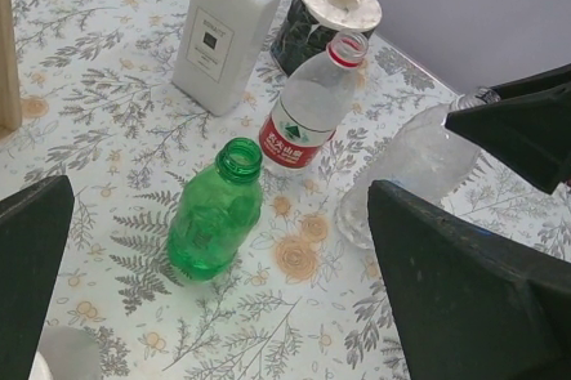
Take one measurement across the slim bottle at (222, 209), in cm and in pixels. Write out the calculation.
Physical size ~ 5.7 cm
Opposite edges: (185, 187), (251, 227)
Apparent size = sqrt((251 - 185)**2 + (227 - 187)**2) = 77 px
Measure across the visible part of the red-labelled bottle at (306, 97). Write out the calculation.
Physical size ~ 6.1 cm
Opposite edges: (285, 85), (343, 118)
Apparent size = sqrt((343 - 285)**2 + (118 - 85)**2) = 67 px
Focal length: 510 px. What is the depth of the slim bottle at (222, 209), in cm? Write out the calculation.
Depth = focal length * physical size / apparent size = 510 * 5.7 / 77 = 37.8 cm
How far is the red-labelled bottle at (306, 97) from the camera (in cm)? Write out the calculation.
Depth = focal length * physical size / apparent size = 510 * 6.1 / 67 = 46.4 cm
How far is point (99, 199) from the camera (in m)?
0.47
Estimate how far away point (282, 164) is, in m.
0.51
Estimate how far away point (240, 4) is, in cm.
45.1
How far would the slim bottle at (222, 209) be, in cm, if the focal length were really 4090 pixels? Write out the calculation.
Depth = focal length * physical size / apparent size = 4090 * 5.7 / 77 = 302.8 cm
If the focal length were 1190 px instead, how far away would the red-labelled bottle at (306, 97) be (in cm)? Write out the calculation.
Depth = focal length * physical size / apparent size = 1190 * 6.1 / 67 = 108.3 cm
